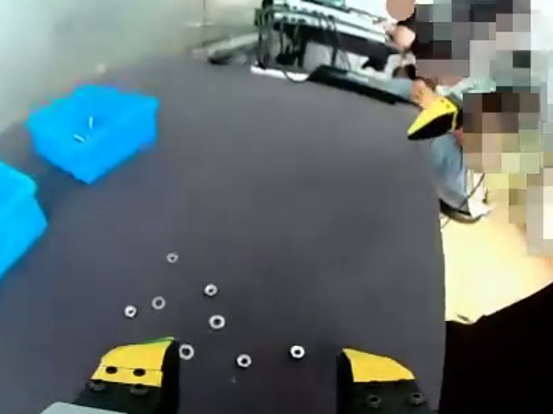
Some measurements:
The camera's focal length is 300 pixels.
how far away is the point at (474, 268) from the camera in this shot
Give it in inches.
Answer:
About 44.7in from the camera.
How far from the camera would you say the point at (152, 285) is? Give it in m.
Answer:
Around 0.201m.
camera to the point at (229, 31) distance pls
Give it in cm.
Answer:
The point at (229, 31) sits about 100.6cm away.
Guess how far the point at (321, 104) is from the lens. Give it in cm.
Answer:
Its depth is about 49.4cm.
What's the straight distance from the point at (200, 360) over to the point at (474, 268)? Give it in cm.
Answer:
It comes to 139.1cm.
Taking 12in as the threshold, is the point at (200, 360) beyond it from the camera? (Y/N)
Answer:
N
